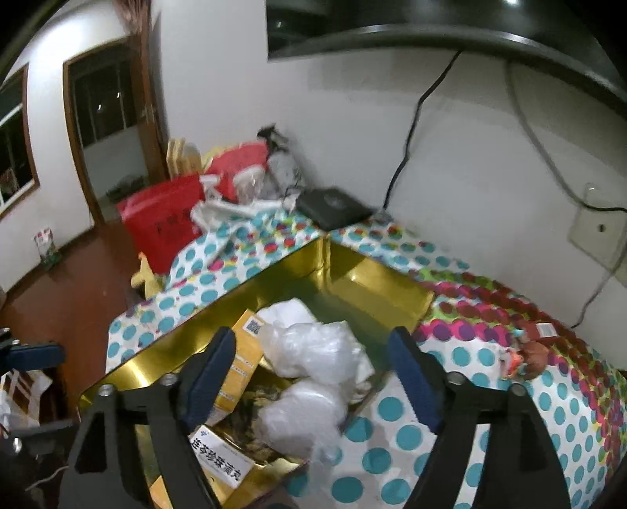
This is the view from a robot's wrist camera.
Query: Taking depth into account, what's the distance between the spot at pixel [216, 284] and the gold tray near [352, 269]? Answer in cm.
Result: 18.1 cm.
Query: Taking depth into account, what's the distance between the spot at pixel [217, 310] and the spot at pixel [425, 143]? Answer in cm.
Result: 35.6 cm.
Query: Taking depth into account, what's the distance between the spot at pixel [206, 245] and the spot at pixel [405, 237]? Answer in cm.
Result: 33.0 cm.
